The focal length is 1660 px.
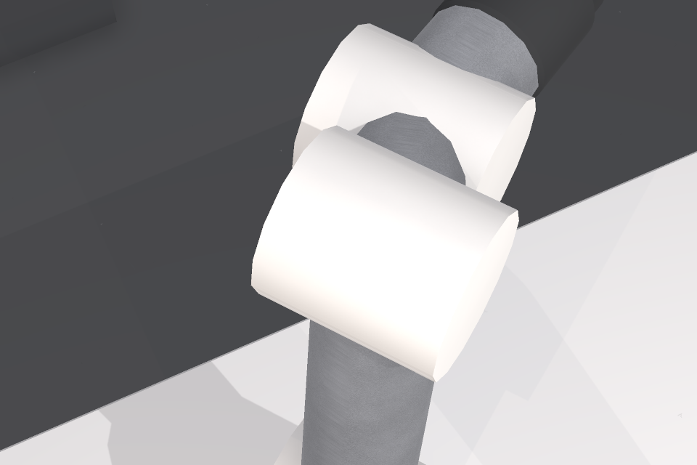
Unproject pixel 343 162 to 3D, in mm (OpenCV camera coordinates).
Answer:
(-3, -33, 786)

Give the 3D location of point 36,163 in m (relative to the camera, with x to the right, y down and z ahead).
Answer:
(-0.399, -0.088, 2.121)

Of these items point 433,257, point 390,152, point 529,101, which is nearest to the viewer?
point 433,257

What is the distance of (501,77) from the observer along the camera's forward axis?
885mm

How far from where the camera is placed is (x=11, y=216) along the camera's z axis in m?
2.09

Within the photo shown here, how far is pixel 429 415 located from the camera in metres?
1.25

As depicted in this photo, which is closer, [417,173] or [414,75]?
[417,173]

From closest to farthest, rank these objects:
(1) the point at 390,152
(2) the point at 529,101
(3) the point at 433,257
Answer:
(3) the point at 433,257
(1) the point at 390,152
(2) the point at 529,101

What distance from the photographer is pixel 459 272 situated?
758 mm

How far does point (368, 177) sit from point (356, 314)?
0.213 feet

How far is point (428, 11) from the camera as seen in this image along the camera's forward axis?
221.2 cm

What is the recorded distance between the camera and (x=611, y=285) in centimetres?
129.4

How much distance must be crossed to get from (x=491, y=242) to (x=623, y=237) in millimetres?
565

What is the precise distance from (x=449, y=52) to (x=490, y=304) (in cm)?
43.8

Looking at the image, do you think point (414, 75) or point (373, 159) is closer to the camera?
point (373, 159)

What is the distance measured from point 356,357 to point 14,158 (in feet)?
4.50

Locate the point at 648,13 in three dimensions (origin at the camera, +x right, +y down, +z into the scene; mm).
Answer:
(399, -291, 2205)

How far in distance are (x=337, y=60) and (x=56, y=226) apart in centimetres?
127.4

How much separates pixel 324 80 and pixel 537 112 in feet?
4.30

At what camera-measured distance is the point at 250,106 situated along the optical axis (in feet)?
7.06

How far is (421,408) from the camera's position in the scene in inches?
35.65

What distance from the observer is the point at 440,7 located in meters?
0.92
